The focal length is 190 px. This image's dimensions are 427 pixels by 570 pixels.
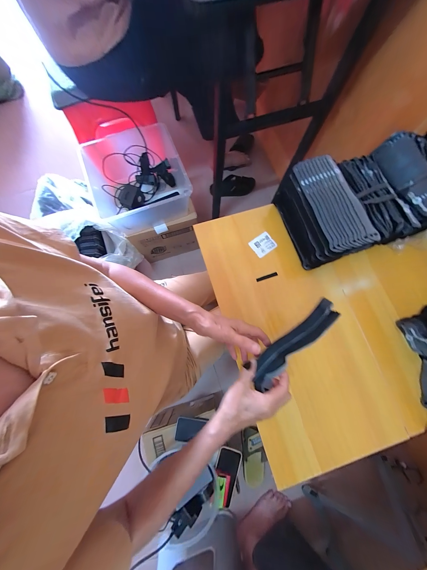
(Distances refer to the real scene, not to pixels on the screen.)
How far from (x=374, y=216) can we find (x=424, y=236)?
0.20m

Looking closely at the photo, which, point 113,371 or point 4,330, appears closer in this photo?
point 4,330

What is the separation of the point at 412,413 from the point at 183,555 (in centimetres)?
90.0

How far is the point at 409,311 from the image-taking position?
444 millimetres

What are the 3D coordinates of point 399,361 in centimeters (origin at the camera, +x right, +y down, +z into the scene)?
(42.4, 17.4, 42.9)

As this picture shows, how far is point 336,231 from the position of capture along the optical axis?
364 millimetres

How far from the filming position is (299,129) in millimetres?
1101

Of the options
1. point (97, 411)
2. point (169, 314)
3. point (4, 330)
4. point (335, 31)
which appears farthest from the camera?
point (335, 31)

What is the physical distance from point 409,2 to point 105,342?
88.3 cm

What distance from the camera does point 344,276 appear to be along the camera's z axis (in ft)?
1.53

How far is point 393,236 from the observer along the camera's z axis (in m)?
0.41

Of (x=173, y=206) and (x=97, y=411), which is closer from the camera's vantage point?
(x=97, y=411)

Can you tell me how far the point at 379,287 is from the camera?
0.46 meters

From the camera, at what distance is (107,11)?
44.8 cm

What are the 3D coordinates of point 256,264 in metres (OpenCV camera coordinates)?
(0.105, -0.051, 0.467)

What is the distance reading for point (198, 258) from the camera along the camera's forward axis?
1038mm

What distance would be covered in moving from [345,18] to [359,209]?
3.408ft

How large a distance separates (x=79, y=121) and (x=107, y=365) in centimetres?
89.2

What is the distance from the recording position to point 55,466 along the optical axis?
0.16 meters

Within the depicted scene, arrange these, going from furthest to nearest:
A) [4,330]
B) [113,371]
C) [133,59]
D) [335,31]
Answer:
[335,31]
[133,59]
[113,371]
[4,330]

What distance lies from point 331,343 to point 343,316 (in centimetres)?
7.3

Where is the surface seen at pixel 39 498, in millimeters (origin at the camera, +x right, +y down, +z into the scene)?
(-129, 158, 142)

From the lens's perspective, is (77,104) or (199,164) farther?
(199,164)
